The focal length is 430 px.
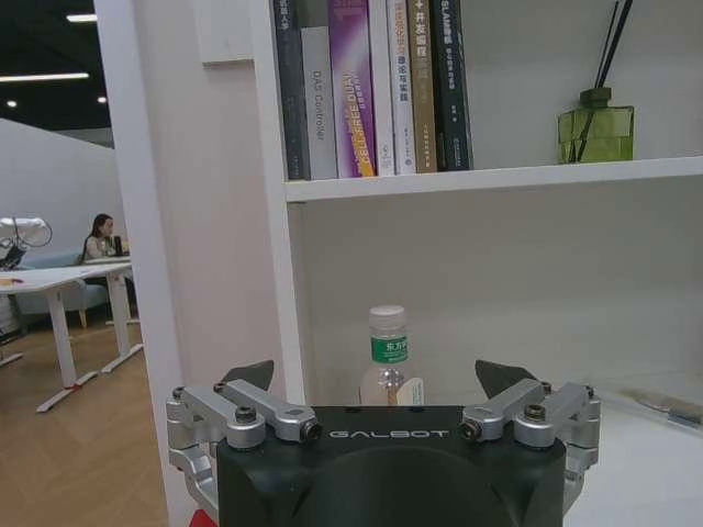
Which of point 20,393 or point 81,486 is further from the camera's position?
point 20,393

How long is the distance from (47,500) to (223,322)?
1.660 meters

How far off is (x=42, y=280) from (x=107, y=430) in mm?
1161

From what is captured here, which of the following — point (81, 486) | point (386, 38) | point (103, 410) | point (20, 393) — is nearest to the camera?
point (386, 38)

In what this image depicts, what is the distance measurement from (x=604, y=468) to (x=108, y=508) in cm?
179.3

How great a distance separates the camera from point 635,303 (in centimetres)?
70.9

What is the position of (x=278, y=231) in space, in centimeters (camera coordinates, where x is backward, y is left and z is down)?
(-41.7, 7.3, -3.8)

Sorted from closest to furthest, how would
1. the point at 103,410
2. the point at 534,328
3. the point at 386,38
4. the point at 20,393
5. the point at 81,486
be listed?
the point at 386,38, the point at 534,328, the point at 81,486, the point at 103,410, the point at 20,393

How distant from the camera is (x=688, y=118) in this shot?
26.32 inches

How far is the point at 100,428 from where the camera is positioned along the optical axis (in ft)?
7.387

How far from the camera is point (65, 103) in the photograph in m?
5.101

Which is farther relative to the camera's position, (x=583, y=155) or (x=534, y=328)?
(x=534, y=328)

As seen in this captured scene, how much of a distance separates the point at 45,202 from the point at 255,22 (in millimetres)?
4947

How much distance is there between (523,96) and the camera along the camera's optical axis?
0.645 meters

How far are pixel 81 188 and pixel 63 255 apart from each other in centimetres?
93.2

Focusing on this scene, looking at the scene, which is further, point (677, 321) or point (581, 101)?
point (677, 321)

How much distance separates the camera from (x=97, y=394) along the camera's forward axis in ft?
8.815

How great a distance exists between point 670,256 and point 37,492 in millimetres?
2297

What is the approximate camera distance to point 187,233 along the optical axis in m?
0.655

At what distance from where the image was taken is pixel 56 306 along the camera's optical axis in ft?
8.767

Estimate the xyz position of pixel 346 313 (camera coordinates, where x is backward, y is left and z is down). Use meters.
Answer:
(-0.682, 0.011, 0.067)

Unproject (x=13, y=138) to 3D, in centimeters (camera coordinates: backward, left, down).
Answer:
(-403.9, 320.2, -124.7)

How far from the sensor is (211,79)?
62.5cm
